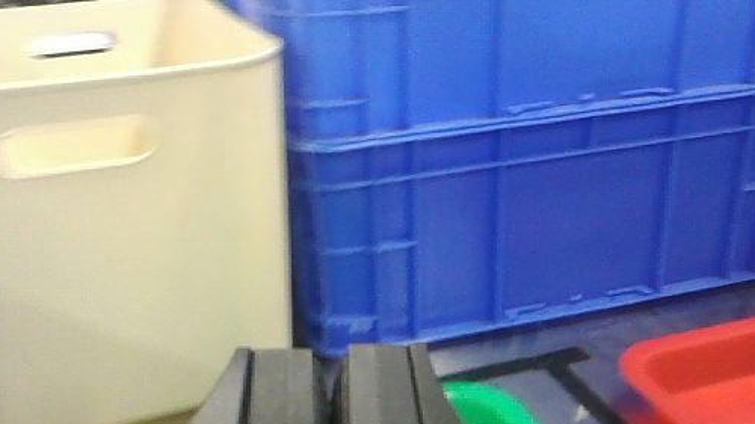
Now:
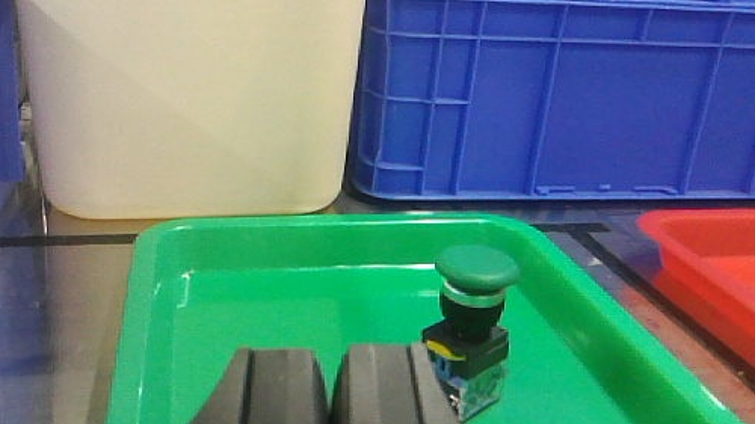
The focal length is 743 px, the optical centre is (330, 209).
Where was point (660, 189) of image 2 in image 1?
[634, 290]
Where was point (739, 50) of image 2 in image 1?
[695, 138]
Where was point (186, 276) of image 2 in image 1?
out of view
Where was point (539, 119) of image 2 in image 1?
[495, 244]
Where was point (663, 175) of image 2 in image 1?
[635, 275]
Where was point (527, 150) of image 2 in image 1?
[487, 276]
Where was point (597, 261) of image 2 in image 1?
[581, 411]
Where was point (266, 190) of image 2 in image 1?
[205, 382]
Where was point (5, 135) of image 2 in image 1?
out of view
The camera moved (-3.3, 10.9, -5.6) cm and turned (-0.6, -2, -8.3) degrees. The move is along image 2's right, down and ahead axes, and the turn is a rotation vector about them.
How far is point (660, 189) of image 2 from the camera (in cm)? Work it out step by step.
Same point in image 1: (634, 290)
Lens distortion: small
Corrected for the turn = (634, 290) rotated by (0.6, 2, 8.3) degrees = (650, 329)
Parallax in y = 329 − 189 = 140 px
Pixels from centre = 329 − 209 = 120 px
Depth = (focal length × move down − pixels from centre × move ahead) ÷ parallax = (743 × 10.9 − 120 × (-5.6)) ÷ 140 = (8098.7 − (-672)) ÷ 140 = 8770.7 ÷ 140 = 62.6 cm
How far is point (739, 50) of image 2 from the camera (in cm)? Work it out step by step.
Same point in image 1: (695, 138)
Lens distortion: small
Corrected for the turn = (695, 138) rotated by (0.6, 2, 8.3) degrees = (735, 185)
Parallax in y = 185 − 50 = 135 px
Pixels from centre = 185 − 209 = -24 px
Depth = (focal length × move down − pixels from centre × move ahead) ÷ parallax = (743 × 10.9 − (-24) × (-5.6)) ÷ 135 = (8098.7 − 134.4) ÷ 135 = 7964.3 ÷ 135 = 59.0 cm
